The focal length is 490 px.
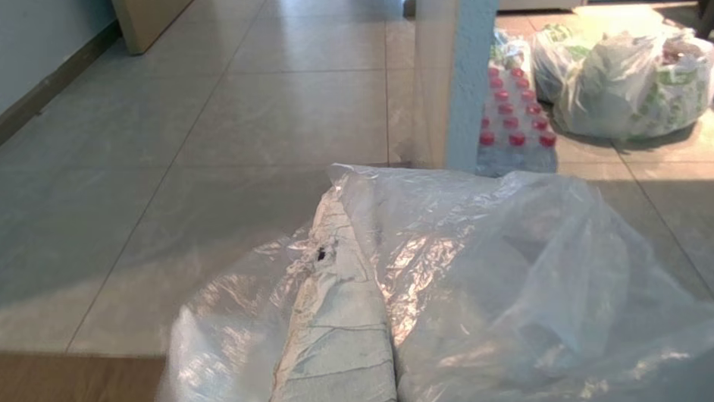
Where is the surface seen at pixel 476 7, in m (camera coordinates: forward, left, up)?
(0.513, -0.120, 0.196)

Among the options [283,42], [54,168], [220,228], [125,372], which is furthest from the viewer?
[283,42]

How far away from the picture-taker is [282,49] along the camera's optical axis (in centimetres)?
200.1

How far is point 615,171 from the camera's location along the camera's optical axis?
1.29m

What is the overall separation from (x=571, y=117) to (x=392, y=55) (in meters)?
0.74

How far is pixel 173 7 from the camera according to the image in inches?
91.32

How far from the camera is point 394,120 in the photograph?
4.956 ft

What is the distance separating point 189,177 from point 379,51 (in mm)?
967

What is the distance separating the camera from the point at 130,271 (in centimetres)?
102.9

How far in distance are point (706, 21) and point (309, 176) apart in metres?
1.49

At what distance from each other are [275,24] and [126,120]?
938mm

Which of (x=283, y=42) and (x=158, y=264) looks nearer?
(x=158, y=264)

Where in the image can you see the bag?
(527, 312)

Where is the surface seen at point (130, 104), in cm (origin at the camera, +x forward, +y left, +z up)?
(166.9, 78.5, 33.4)

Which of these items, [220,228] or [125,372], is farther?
[220,228]

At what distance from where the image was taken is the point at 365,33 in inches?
82.62

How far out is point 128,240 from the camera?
1111 millimetres

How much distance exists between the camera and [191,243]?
1096mm

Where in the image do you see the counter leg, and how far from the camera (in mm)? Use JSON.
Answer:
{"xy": [470, 61], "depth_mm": 546}
